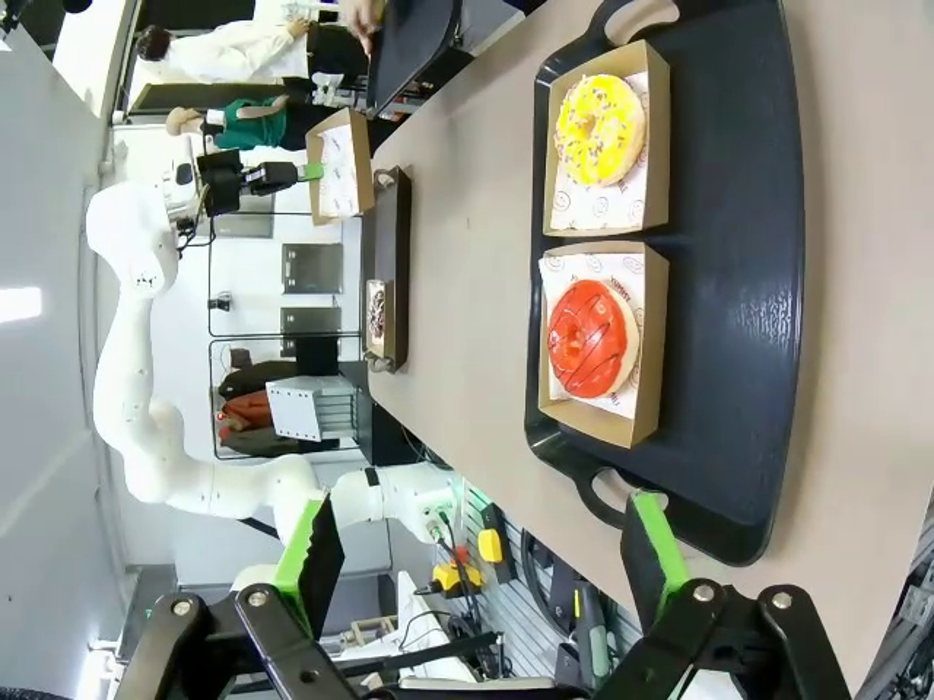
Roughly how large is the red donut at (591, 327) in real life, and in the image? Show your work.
Physical span ~ 9.1 cm
Edges: (593, 280), (593, 397)
Span in the image = 397 - 280 = 117 px
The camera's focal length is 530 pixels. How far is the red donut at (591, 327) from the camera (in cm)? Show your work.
Depth = focal length * physical span / span in the image = 530 * 9.1 / 117 = 41.2 cm
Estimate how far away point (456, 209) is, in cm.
73.3
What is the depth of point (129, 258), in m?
0.592
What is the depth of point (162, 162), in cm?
375.0
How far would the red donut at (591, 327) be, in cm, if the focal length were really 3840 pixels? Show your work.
Depth = focal length * physical span / span in the image = 3840 * 9.1 / 117 = 298.7 cm
